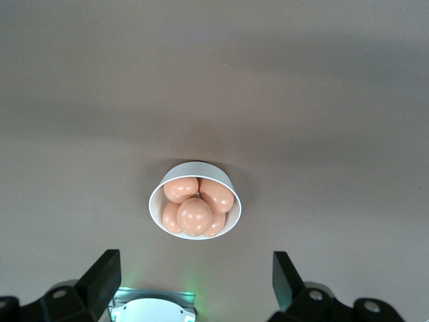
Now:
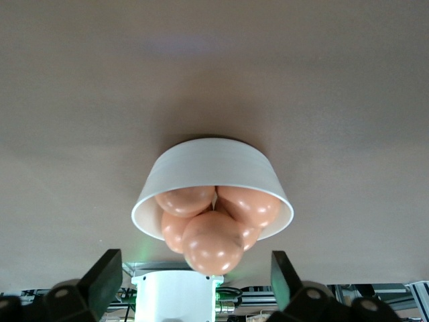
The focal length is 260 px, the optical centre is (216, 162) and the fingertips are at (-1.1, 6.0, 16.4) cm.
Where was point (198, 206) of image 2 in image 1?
[189, 192]
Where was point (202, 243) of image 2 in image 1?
[189, 209]
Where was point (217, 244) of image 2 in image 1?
[197, 210]
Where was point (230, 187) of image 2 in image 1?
[207, 183]
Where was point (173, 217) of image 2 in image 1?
[172, 203]
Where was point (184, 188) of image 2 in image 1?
[183, 178]
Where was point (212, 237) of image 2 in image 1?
[195, 206]
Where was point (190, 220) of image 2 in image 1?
[182, 202]
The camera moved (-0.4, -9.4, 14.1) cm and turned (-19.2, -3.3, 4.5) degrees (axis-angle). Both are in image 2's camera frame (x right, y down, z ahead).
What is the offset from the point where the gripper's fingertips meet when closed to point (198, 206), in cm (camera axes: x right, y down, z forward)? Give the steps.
Match in image 1: (189, 192)
Lens distortion: small
Without the rotation = (189, 192) rotated by (19.2, 3.3, -4.5) degrees = (203, 105)
Shift in y = 105 − 206 = -101 px
Pixels from centre = 105 − 162 = -57 px
Depth = (focal length × move down − pixels from centre × move ahead) / shift = (260 × (-9.4) − (-57) × 14.1) / (-101) = (-2444 − (-803.7)) / (-101) = -1640.3 / (-101) = 16.2 cm
Right of the camera = (x − centre x) × depth / focal length = (198 − 216) × 16.2 / 260 = -1.1 cm
Down from the camera = (y − centre y) × depth / focal length = (206 − 162) × 16.2 / 260 = 2.7 cm
Offset = (right, down, depth) − fingertips = (-1.1, 2.7, 16.2) − (-1.1, 6.0, 16.4) = (0.0, -3.3, -0.2) cm
Would closing now pinch that exact spot? no
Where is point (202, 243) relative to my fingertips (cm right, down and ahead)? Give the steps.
Match in image 1: (189, 209)
Lens distortion: small
Without the rotation = (189, 209) rotated by (19.2, 3.3, -4.5) degrees = (205, 122)
Shift in y = 122 − 243 = -121 px
Pixels from centre = 122 − 162 = -40 px
Depth = (focal length × move down − pixels from centre × move ahead) / shift = (260 × (-9.4) − (-40) × 14.1) / (-121) = (-2444 − (-564)) / (-121) = -1880 / (-121) = 15.5 cm
Right of the camera = (x − centre x) × depth / focal length = (202 − 216) × 15.5 / 260 = -0.8 cm
Down from the camera = (y − centre y) × depth / focal length = (243 − 162) × 15.5 / 260 = 4.8 cm
Offset = (right, down, depth) − fingertips = (-0.8, 4.8, 15.5) − (-1.1, 6.0, 16.4) = (0.3, -1.2, -0.9) cm
Would closing now pinch that exact spot? maybe
